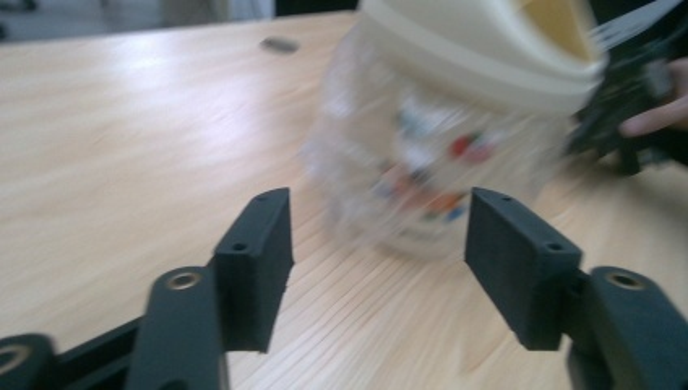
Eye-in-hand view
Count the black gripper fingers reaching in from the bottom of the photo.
Two
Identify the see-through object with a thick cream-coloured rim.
It is a clear plastic container with small colourful items showing through its side.
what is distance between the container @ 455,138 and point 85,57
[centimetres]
Approximately 37.0 cm
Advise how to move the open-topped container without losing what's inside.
Grip it firmly and keep it upright so that nothing falls out.
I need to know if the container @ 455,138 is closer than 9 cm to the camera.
No
